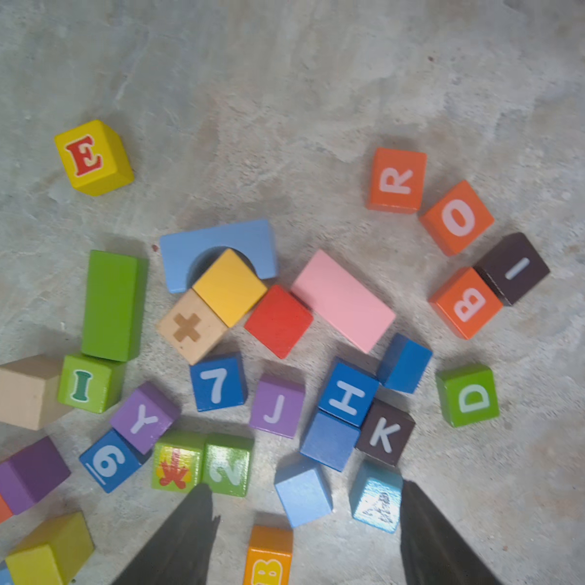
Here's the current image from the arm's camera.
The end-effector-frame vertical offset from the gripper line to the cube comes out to 3.9 inches down.
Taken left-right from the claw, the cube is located 1.6 inches to the right.
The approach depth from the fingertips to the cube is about 2.6 inches.
